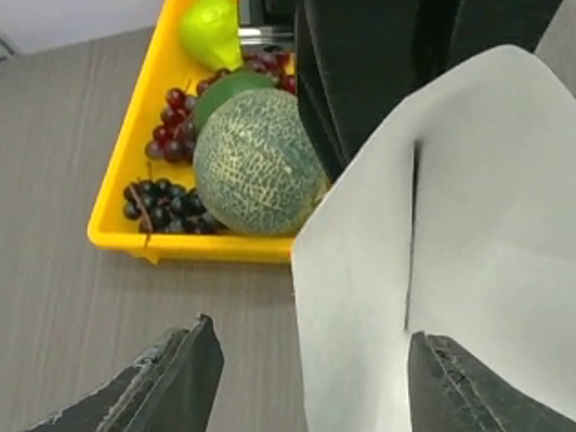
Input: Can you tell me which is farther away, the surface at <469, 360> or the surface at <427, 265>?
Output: The surface at <427, 265> is deeper.
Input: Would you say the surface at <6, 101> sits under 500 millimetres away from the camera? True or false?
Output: False
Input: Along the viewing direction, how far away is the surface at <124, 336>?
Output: Maybe 680 millimetres.
